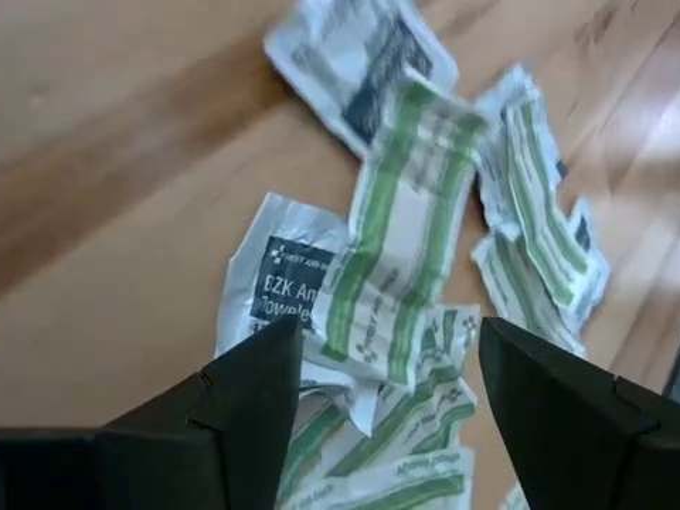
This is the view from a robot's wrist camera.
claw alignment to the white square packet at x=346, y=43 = left: 1.0 centimetres; up: 6.7 centimetres
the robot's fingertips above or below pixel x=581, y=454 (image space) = above
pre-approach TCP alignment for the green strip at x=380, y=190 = left: 0.1 centimetres; up: 3.0 centimetres
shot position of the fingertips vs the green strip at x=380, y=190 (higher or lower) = lower
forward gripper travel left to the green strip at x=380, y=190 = 2.6 centimetres
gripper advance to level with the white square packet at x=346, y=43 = 3.2 centimetres
